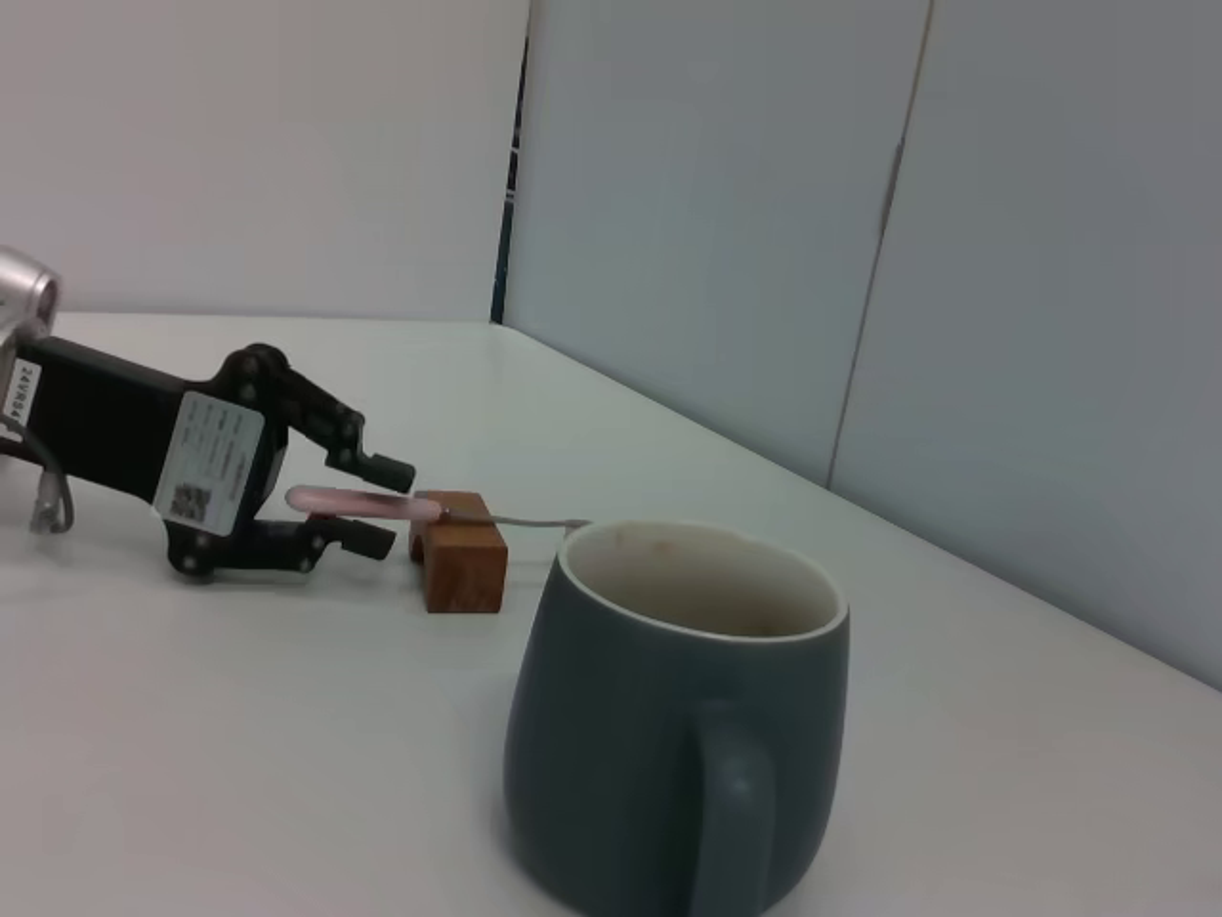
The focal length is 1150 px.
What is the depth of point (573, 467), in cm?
65.7
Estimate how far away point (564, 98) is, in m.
0.889
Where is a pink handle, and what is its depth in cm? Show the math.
Position in the image: (329, 501)
Opposite edges: (285, 497), (441, 512)
Span in pixels = sqrt((441 - 285)^2 + (512 - 497)^2) = 157 px
Actual span: about 6.1 cm
Distance = focal length * actual span / span in pixels = 1150 * 6.1 / 157 = 44.7 cm
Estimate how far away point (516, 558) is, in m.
0.520
